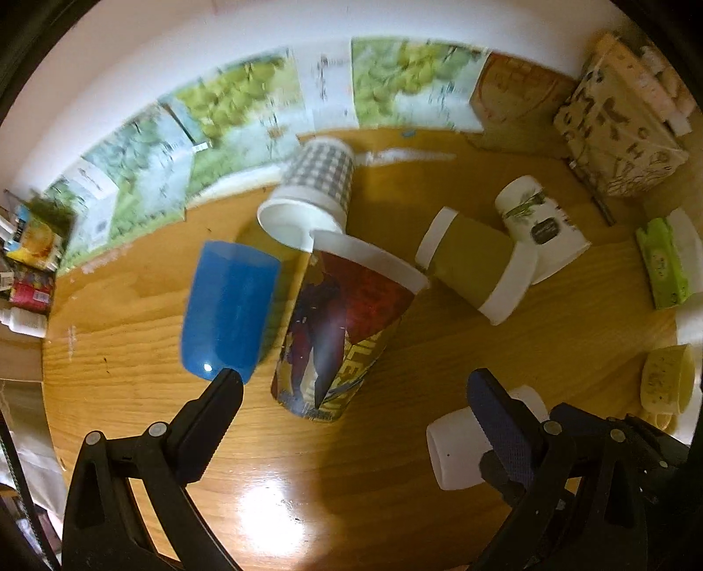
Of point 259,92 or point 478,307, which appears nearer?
point 478,307

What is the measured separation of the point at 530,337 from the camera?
213 millimetres

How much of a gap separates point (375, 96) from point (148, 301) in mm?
349

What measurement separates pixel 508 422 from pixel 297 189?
0.182 m

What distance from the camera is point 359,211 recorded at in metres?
0.244

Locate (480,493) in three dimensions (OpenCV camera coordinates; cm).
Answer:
(12.4, 19.2, 18.5)

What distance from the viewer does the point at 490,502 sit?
7.11 inches

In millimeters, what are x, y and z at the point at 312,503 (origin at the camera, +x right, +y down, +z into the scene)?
(-36, 192, 190)

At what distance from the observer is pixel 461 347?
0.706ft

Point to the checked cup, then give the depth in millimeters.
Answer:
(317, 176), 188 millimeters

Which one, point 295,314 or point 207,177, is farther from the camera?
point 207,177

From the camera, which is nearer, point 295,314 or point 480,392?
point 480,392

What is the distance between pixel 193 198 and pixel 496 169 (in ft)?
1.146

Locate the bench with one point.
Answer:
[396, 505]

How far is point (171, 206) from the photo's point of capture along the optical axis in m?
0.258

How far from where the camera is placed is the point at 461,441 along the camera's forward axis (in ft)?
0.523

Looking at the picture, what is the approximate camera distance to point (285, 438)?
20.4cm

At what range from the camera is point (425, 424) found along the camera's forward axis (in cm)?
20.3

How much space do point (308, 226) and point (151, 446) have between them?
177 mm

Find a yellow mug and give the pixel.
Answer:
(668, 382)

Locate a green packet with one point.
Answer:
[664, 264]
